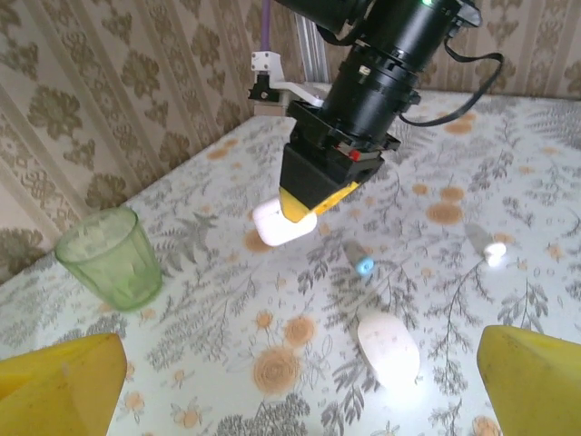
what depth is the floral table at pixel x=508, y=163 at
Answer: about 467 millimeters
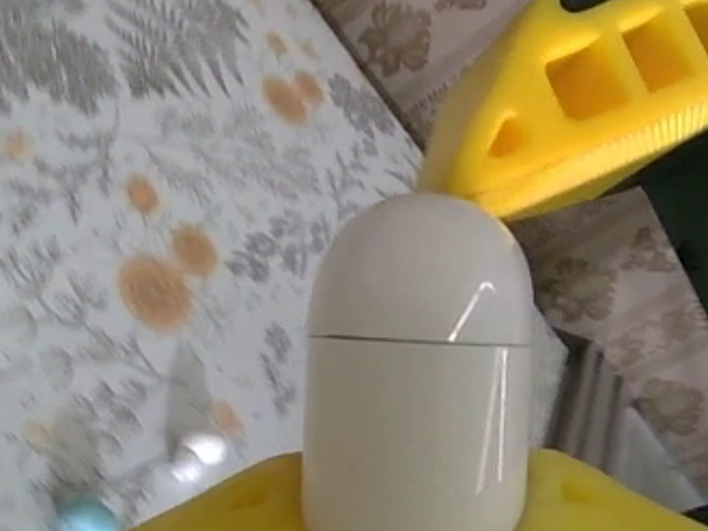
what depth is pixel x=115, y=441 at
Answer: about 351 millimeters
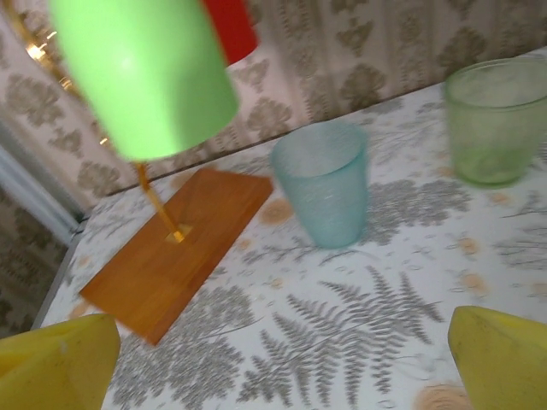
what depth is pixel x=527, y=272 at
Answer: about 242 millimeters
